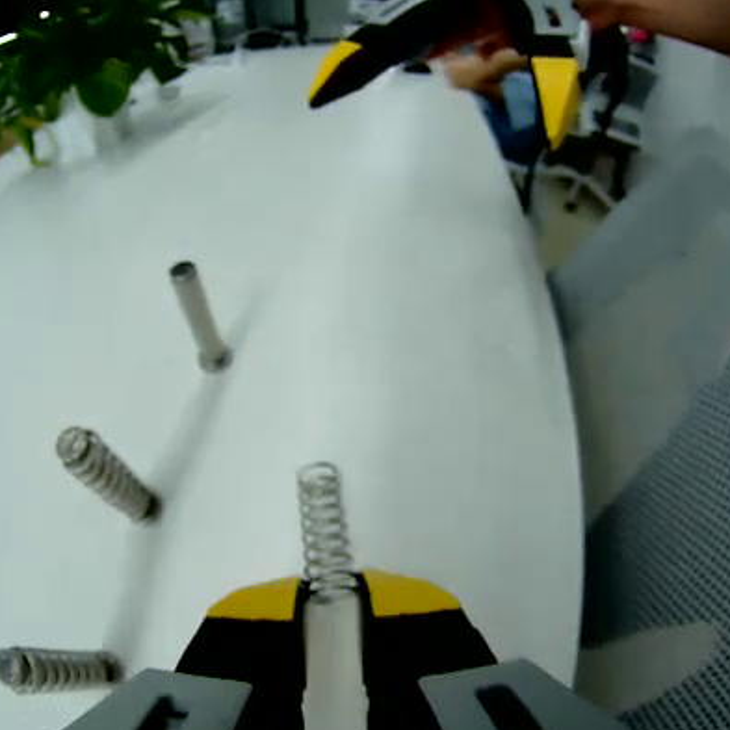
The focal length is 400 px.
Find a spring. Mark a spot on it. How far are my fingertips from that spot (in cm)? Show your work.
Where the fingertips would meet: pixel (335, 577), depth ≈ 11.6 cm
Spring: pixel (329, 571), depth ≈ 12.9 cm
Ahead = object depth - fingertip depth = 12.9 - 11.6 = 1.3 cm
Right of the fingertips ≈ -0.2 cm
Down from the fingertips ≈ 0.4 cm
Distance = √(ahead² + right² + down²) = √(1.3² + (-0.2)² + 0.4²) = 1.4 cm
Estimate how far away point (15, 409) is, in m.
0.179
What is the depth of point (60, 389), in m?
0.186
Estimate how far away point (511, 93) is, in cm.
58.9
